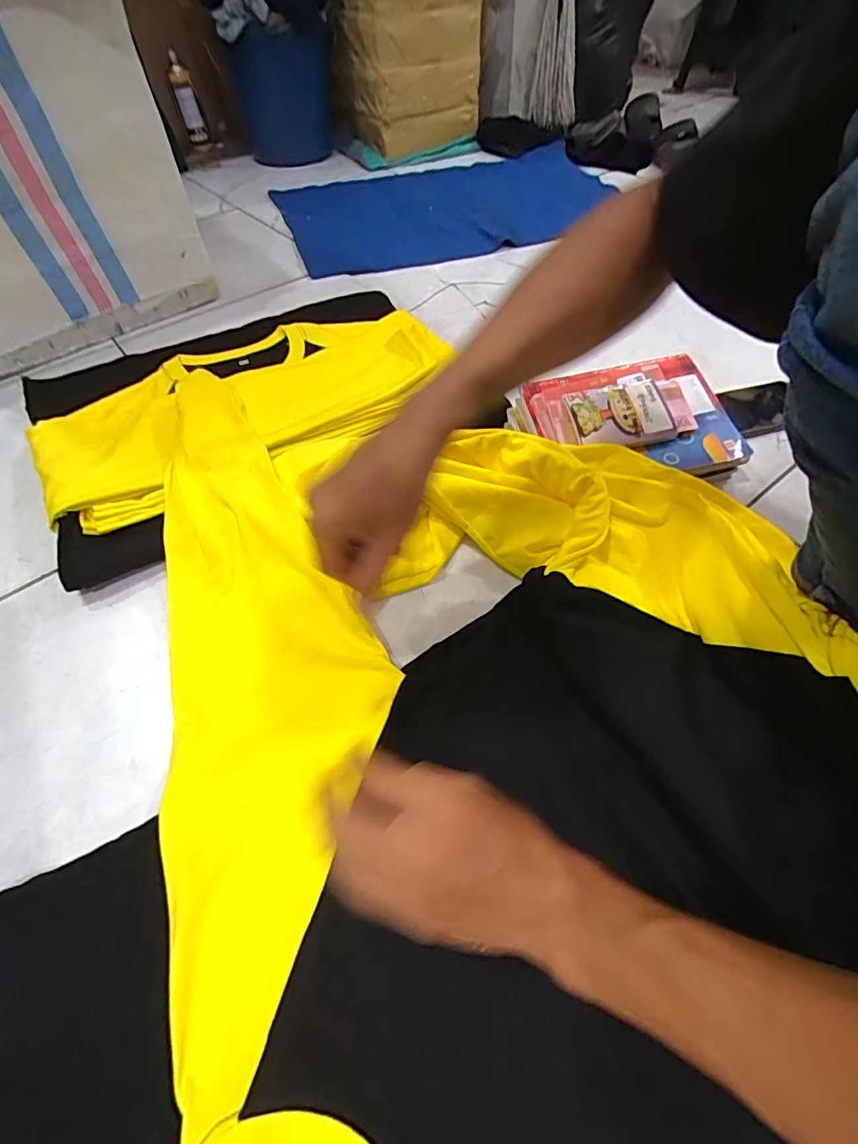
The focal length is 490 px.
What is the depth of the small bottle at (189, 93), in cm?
136.2
